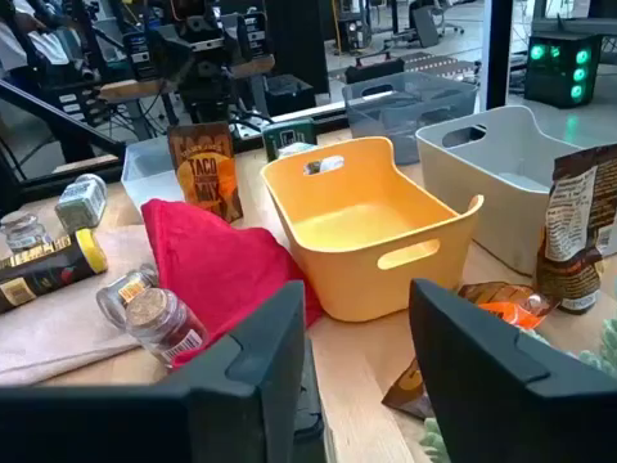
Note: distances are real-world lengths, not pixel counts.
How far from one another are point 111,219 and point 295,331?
1.780 feet

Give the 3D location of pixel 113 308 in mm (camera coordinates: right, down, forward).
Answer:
(-163, 64, 348)

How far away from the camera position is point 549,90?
3136 mm

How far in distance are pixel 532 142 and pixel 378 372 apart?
329 millimetres

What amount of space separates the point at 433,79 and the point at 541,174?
0.978ft

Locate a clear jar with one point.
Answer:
(160,319)

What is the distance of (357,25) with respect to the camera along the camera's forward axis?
417.1 centimetres

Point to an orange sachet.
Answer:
[507,309]

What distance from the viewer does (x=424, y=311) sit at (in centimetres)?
9.2

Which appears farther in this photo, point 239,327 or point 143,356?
point 143,356

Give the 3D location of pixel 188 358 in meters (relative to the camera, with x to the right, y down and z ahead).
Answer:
(-0.085, 0.089, 0.294)

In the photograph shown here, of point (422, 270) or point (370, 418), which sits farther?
point (422, 270)

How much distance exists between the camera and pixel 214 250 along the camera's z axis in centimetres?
36.0

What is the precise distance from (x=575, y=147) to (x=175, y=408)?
0.468 m

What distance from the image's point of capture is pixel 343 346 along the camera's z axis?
0.300 meters

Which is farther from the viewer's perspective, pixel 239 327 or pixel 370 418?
pixel 370 418

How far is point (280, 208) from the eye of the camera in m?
0.347

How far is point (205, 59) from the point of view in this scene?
20.02 inches

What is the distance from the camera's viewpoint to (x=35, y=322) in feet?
1.210
